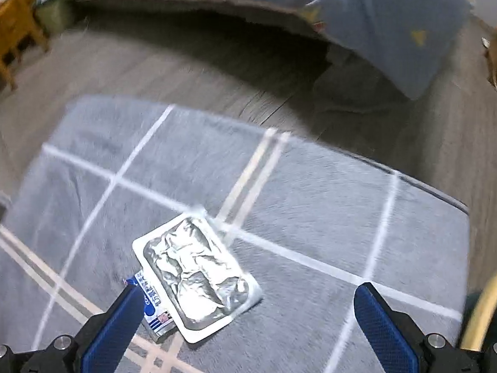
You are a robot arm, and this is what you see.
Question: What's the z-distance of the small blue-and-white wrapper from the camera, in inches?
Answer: 7.1 inches

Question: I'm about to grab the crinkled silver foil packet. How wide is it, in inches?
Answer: 2.7 inches

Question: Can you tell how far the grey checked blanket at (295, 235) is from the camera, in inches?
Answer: 8.3 inches

